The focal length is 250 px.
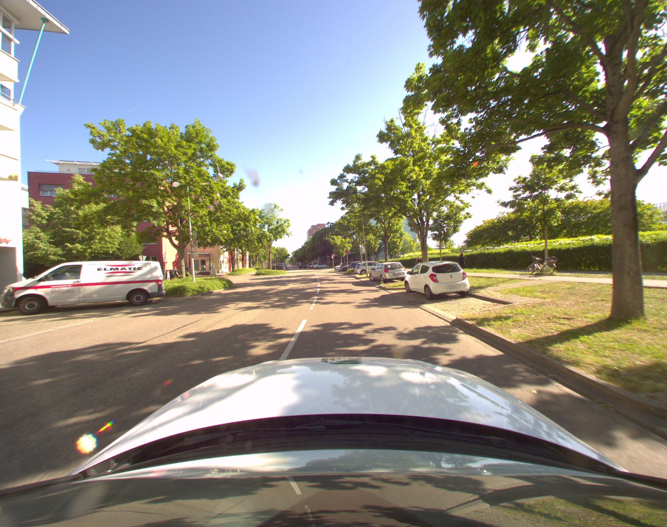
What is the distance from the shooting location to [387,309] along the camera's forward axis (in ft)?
26.7

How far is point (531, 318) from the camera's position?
562cm

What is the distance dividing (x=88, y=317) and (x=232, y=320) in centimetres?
559

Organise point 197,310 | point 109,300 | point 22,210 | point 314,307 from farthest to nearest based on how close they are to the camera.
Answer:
point 22,210 > point 109,300 > point 197,310 > point 314,307

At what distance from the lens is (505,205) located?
13804 millimetres

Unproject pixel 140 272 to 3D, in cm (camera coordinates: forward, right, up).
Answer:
(1099, -871, -45)

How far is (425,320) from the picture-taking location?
256 inches

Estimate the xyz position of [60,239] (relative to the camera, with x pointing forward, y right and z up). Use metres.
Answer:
(20.82, -23.21, 1.86)

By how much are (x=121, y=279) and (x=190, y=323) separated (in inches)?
234

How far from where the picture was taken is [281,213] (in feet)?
128

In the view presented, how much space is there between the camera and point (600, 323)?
4886mm

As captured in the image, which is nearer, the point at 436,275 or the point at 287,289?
the point at 436,275

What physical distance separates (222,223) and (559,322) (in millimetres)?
21292

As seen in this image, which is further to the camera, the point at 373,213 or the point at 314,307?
the point at 373,213

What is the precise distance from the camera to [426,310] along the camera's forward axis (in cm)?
797

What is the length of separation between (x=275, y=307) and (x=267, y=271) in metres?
29.2

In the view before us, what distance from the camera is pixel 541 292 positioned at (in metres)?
8.75

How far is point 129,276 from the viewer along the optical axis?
35.3ft

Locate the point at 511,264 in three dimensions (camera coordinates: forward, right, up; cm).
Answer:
(1961, 1366, -22)

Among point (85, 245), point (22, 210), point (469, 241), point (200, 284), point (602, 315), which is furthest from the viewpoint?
point (469, 241)

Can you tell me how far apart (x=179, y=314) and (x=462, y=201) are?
55.2ft

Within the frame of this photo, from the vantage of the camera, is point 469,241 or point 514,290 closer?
point 514,290

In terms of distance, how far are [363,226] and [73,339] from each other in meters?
22.1
